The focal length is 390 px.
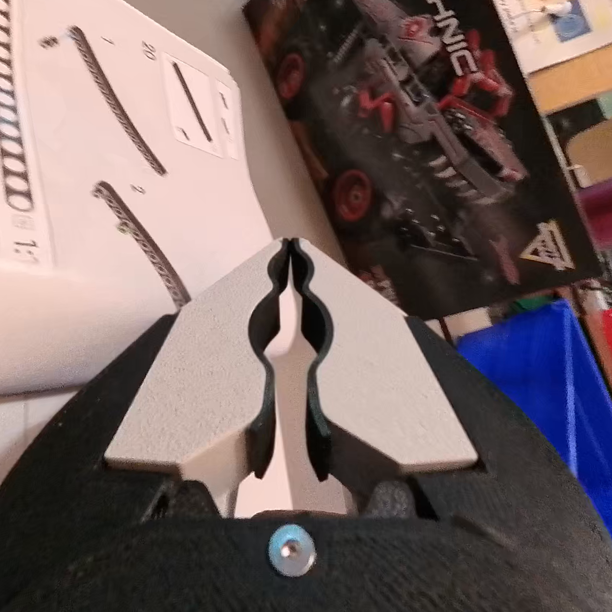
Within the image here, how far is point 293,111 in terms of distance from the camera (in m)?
0.28

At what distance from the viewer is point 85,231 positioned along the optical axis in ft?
0.40

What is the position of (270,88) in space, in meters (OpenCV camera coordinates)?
(-0.027, -0.160, 0.274)

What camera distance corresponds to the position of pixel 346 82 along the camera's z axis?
0.25 metres

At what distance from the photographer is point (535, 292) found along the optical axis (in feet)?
0.76

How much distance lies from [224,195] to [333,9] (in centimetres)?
14.8

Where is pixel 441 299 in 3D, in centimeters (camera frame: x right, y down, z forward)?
(8.8, -0.7, 26.2)

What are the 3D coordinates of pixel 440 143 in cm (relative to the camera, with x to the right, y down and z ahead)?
(8.0, -9.9, 23.1)

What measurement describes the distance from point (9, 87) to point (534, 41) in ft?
1.16

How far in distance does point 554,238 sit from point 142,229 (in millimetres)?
210

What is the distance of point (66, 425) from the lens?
6.9cm

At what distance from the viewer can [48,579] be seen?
49 mm

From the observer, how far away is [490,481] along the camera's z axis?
6.5 centimetres

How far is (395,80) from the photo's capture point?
0.23m

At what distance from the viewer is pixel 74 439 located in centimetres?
6.7
